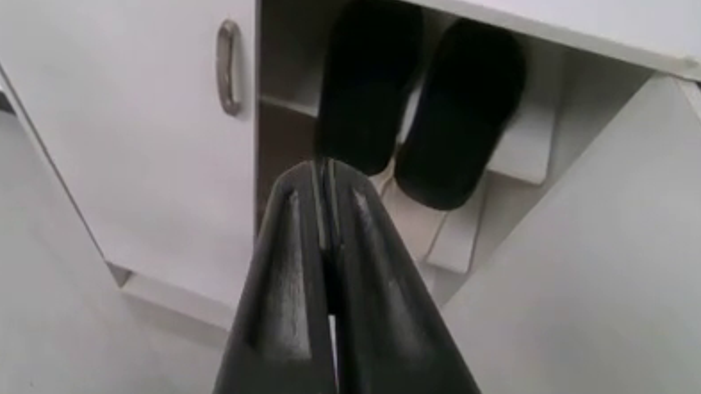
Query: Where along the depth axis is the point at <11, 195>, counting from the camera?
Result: 51.0 inches
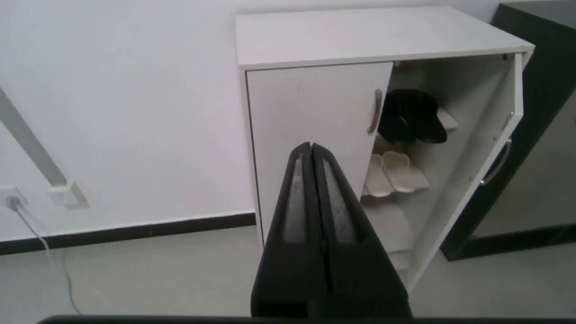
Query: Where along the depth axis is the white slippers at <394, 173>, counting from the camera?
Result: 39.3 inches
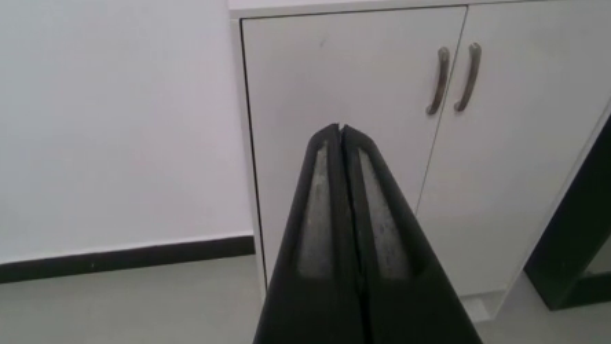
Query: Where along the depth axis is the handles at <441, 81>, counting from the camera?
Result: 24.5 inches
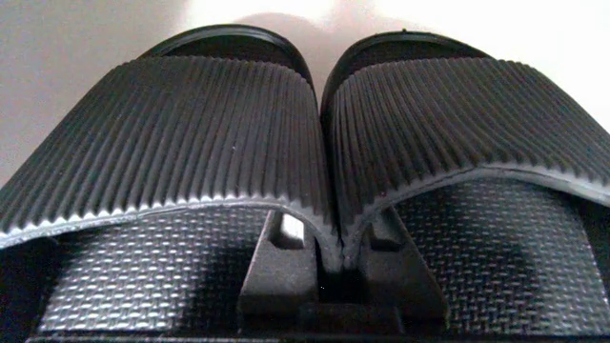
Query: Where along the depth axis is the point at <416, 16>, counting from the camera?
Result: 12.3 inches
